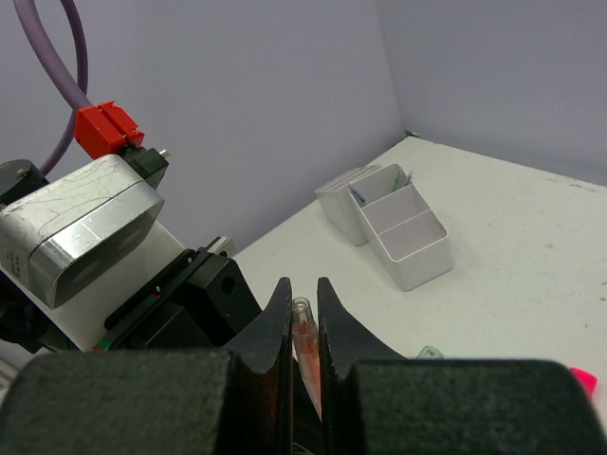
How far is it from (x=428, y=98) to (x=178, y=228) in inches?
24.91

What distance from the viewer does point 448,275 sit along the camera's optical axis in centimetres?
57.4

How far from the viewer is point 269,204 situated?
882mm

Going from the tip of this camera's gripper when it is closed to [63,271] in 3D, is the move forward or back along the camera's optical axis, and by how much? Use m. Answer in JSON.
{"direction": "back", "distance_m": 0.053}

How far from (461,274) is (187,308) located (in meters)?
0.502

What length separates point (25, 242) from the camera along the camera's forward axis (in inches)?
3.70

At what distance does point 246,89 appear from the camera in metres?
0.752

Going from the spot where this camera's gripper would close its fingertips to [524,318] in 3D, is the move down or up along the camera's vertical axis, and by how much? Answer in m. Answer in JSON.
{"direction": "down", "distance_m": 0.093}

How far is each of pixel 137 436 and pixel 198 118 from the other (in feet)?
2.511

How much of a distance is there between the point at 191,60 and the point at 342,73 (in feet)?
1.124

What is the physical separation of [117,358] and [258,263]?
2.453ft

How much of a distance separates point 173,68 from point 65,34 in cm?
16.4

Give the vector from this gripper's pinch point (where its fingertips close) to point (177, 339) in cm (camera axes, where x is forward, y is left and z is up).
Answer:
(-1.1, 4.8, -2.2)

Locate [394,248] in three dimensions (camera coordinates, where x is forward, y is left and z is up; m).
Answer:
(0.573, -0.127, -0.024)

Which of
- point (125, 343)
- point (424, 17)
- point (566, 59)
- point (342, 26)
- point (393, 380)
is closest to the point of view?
point (393, 380)

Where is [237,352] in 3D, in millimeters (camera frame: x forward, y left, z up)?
(76, 15, -24)

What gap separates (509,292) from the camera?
51.4 centimetres

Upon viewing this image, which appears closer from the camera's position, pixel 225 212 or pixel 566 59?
pixel 566 59

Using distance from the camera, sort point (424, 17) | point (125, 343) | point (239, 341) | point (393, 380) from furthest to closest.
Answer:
point (424, 17) → point (125, 343) → point (239, 341) → point (393, 380)

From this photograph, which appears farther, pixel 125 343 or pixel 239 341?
pixel 125 343

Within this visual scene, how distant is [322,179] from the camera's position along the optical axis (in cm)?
93.3

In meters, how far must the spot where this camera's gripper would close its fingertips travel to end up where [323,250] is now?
0.580

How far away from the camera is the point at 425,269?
1.840 feet

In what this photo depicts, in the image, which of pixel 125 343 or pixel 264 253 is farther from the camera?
pixel 264 253

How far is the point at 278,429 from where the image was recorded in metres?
0.064

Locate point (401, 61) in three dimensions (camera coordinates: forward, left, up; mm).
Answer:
(857, -209, 399)

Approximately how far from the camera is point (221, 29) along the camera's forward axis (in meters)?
0.688
